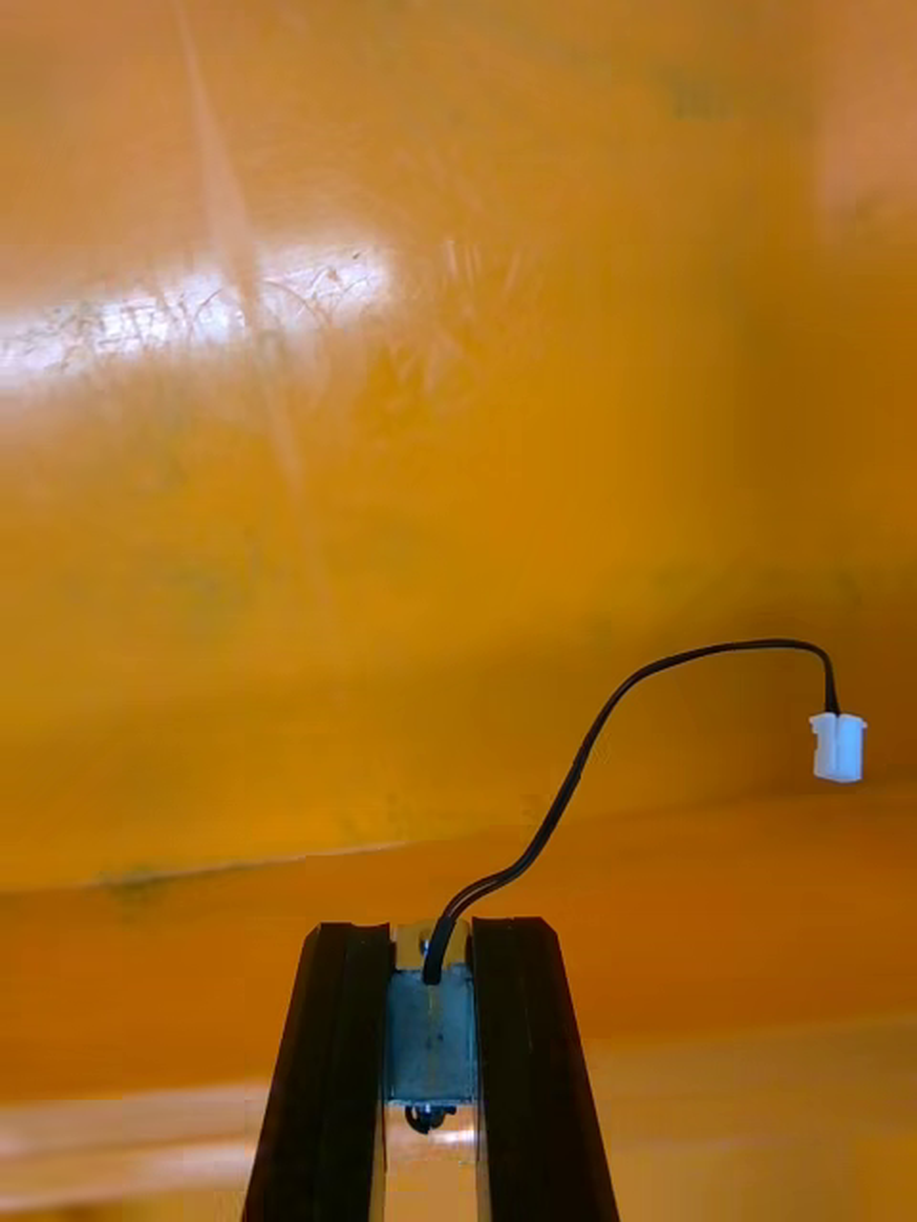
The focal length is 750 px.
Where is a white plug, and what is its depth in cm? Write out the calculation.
Pixel: (837, 745)
Edges: (814, 748), (864, 748)
Apparent span = 864 - 814 = 50 px
Physical span ≈ 1.3 cm
Distance from the camera = focal length × physical span / apparent span = 750 × 1.3 / 50 = 19.5 cm
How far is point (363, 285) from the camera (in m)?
0.163
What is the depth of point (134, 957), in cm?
19.1
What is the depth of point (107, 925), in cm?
20.4
